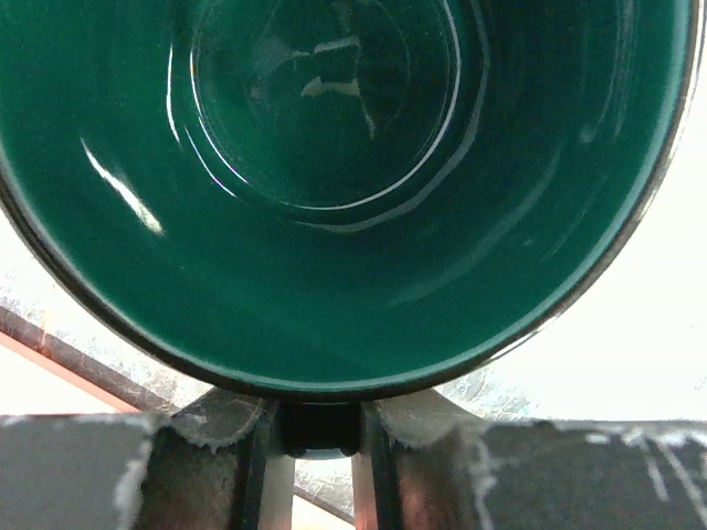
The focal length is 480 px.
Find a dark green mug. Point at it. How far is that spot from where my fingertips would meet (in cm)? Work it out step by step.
Where the fingertips would meet: at (322, 326), depth ≈ 14.9 cm
Dark green mug: at (326, 187), depth ≈ 14.0 cm
Forward = object depth - fingertip depth = 14.0 - 14.9 = -0.9 cm
Right of the fingertips ≈ 0.1 cm
Down from the fingertips ≈ -4.2 cm
Distance = √(forward² + right² + down²) = √((-0.9)² + 0.1² + (-4.2)²) = 4.3 cm
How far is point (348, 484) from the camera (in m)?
0.208
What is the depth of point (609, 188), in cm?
8.3
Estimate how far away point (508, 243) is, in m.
0.097
